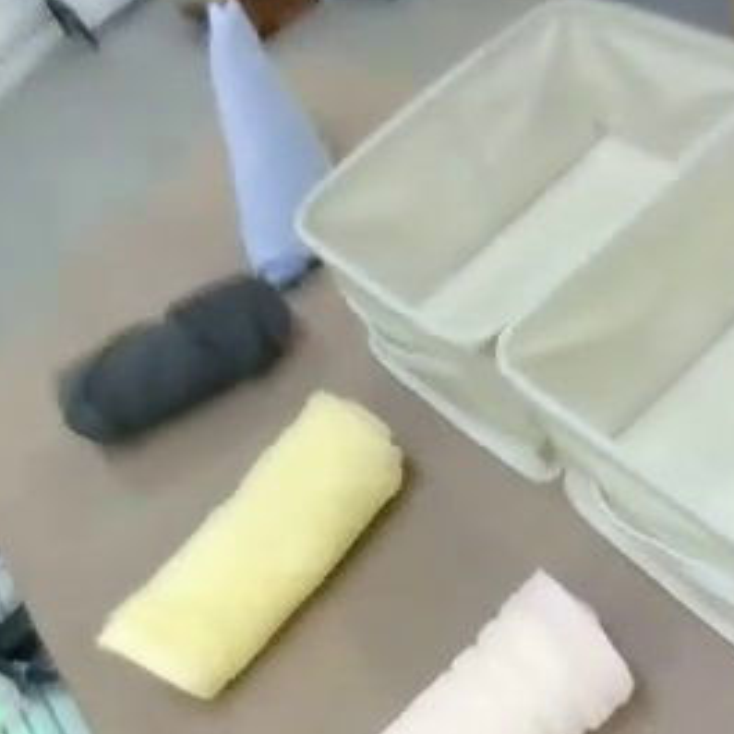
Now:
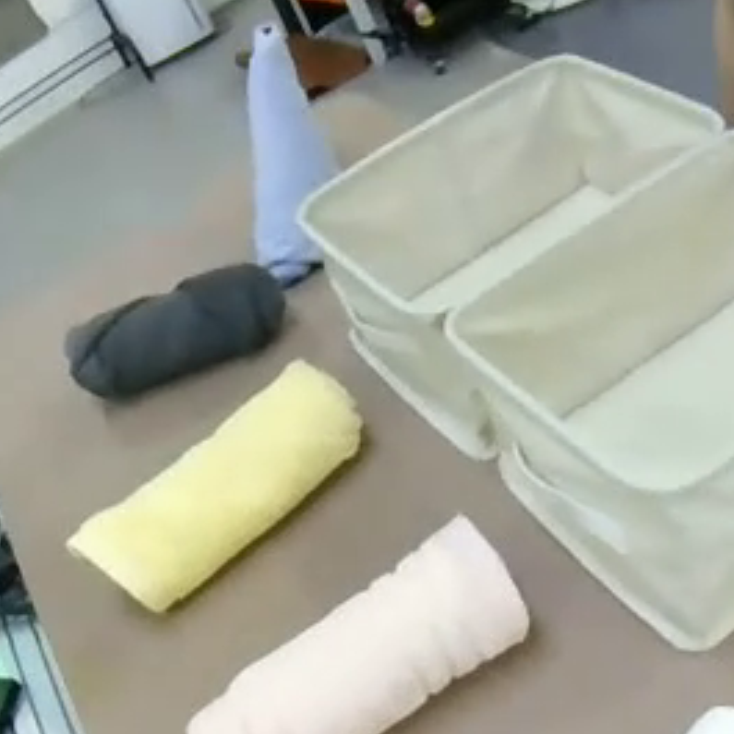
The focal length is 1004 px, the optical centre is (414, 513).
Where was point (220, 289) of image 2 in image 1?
[217, 315]
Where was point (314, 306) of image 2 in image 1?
[320, 310]
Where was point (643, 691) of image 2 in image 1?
out of view
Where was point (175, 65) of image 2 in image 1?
[117, 25]
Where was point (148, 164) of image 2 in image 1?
[105, 134]
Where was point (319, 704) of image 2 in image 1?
out of view
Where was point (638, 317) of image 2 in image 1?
[698, 300]
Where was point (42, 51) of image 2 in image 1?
out of view
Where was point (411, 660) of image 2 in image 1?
out of view
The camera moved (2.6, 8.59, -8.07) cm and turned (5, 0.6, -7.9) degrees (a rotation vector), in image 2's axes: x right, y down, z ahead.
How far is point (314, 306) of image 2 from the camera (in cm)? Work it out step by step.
Match in image 1: (320, 310)
Lens distortion: small
Corrected for the turn = (320, 310) rotated by (-5, -0.6, 7.9) degrees = (333, 388)
Disparity in y = 388 - 306 = 82 px
Pixels from centre = 388 - 513 = -125 px
Depth = (focal length * move down - pixels from centre * move ahead) / disparity = (1004 * 8.59 - (-125) * (-8.07)) / 82 = (8624.36 - 1008.75) / 82 = 7615.61 / 82 = 92.9 cm
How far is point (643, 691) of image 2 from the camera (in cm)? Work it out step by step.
Match in image 1: out of view, so can't triangulate
Depth by eye ~ 57.2 cm
